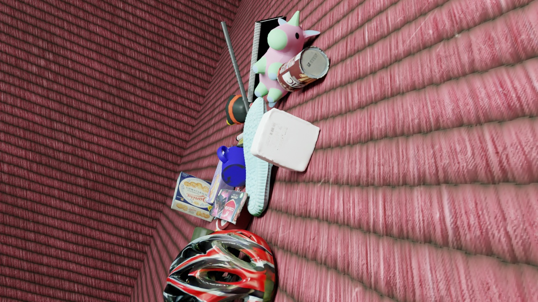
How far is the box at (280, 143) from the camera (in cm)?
76.4
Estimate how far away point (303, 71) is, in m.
0.811
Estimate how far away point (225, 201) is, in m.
1.038
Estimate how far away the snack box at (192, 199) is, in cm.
129.4
